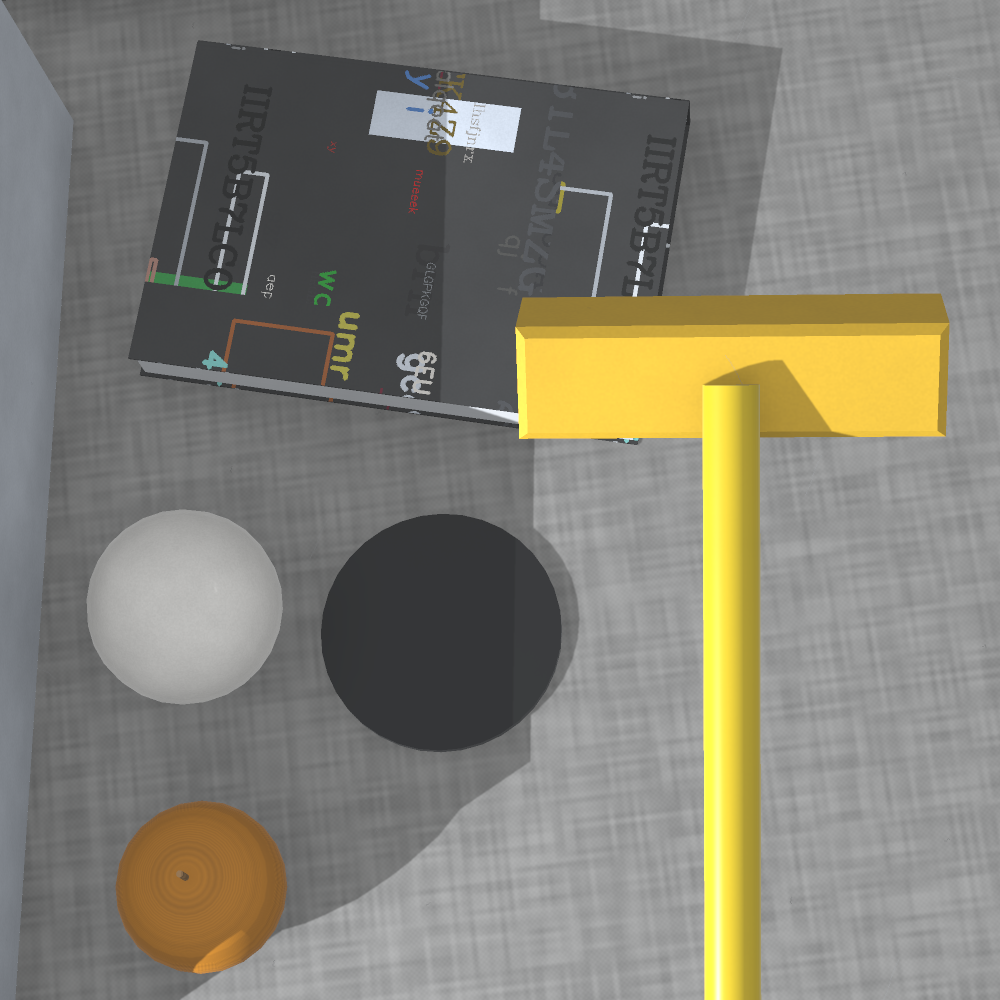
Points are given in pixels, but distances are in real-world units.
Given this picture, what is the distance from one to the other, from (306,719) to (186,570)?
0.090 meters

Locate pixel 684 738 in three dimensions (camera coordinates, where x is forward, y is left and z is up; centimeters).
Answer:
(94.4, -7.0, -9.0)

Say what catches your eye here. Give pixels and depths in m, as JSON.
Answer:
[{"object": "coaster", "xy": [441, 632], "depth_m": 0.959}]

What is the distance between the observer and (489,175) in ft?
3.243

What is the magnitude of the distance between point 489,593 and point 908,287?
0.205 m

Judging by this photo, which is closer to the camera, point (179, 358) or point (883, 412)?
point (883, 412)

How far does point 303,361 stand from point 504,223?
96 mm

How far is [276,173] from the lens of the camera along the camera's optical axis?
996mm

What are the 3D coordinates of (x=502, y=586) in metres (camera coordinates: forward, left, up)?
(0.962, -0.001, -0.033)

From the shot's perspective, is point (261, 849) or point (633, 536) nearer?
point (261, 849)

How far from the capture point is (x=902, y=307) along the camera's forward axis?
0.528m

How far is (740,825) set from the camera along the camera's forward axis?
1.721ft

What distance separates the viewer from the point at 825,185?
99.9 cm

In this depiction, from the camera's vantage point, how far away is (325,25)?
103.6 cm

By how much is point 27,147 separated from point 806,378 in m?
0.518

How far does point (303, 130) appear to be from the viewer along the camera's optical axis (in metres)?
1.000

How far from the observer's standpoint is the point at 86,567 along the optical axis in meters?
0.982

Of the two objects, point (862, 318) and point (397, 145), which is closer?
point (862, 318)
